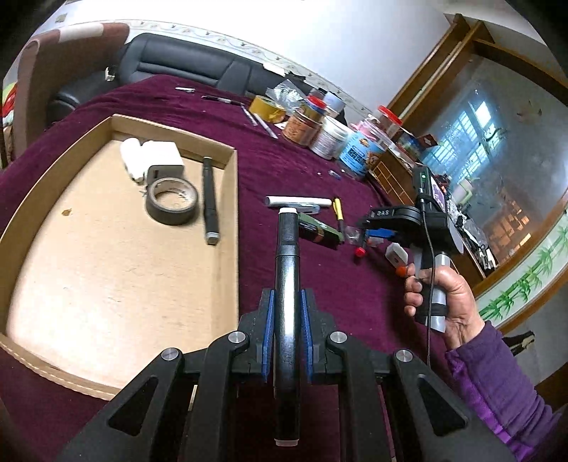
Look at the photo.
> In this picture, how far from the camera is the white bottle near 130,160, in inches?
7.4 in
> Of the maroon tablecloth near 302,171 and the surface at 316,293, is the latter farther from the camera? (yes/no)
no
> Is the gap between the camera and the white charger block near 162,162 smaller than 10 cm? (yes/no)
no
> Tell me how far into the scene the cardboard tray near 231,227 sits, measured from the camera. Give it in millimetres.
192 mm
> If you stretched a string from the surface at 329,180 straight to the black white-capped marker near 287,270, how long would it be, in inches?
15.8 in
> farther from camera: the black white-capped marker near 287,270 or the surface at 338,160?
the surface at 338,160
